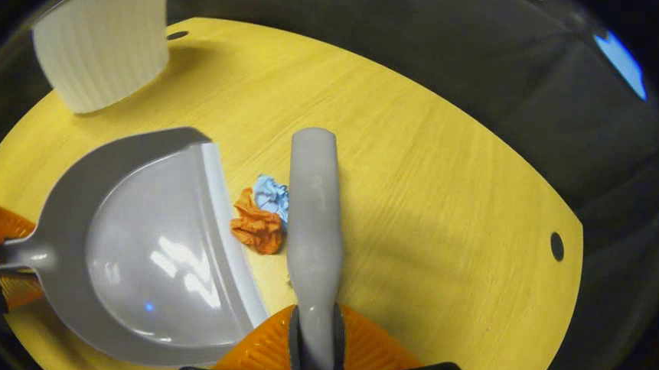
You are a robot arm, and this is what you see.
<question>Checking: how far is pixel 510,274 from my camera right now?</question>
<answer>233 mm</answer>
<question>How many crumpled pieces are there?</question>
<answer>There are two crumpled pieces, one orange and one blue.</answer>
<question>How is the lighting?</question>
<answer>Bright, with glare on the dustpan</answer>
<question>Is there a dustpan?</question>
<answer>Yes, a grey dustpan is on the left.</answer>
